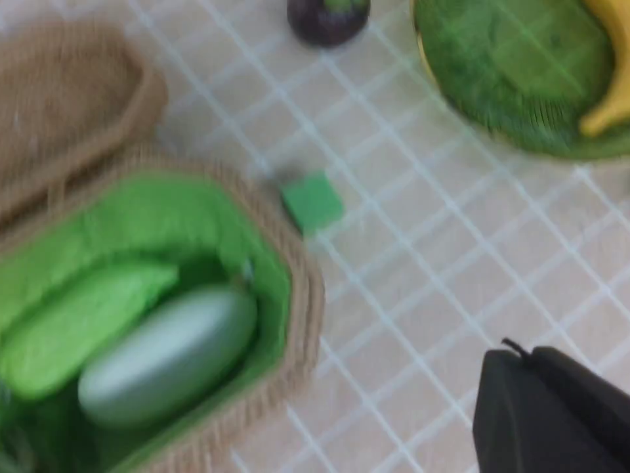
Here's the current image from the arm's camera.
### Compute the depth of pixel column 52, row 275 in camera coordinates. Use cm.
Pixel column 52, row 275 lies at roughly 37.9 centimeters from the camera.

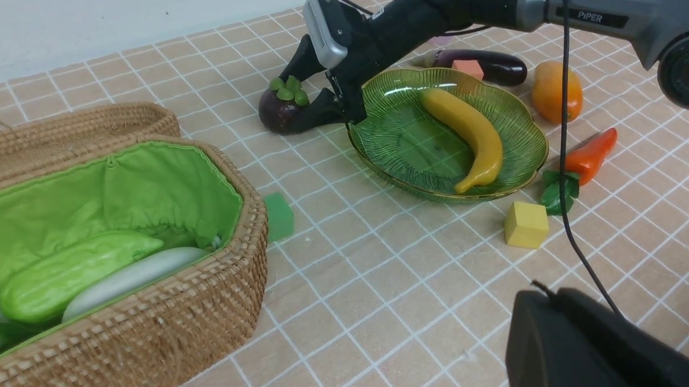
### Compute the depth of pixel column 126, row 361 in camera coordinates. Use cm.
Pixel column 126, row 361 lies at roughly 35.1 centimeters from the camera.

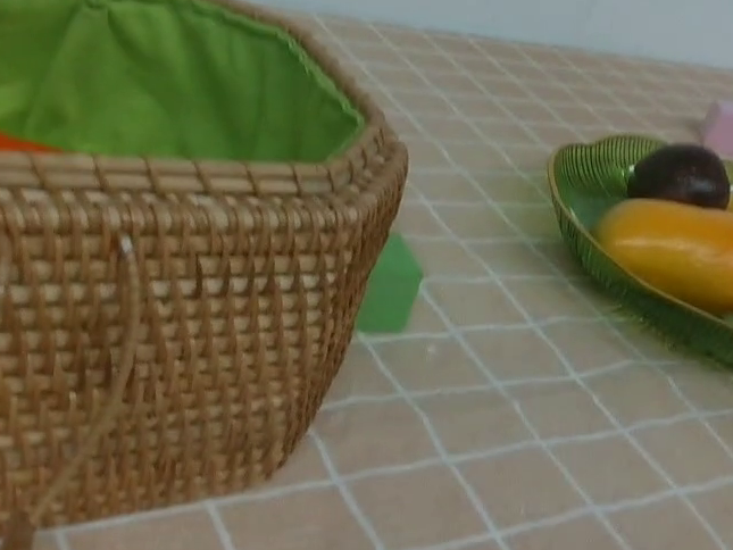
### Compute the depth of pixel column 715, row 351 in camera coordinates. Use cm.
Pixel column 715, row 351 lies at roughly 50.4 centimeters from the camera.

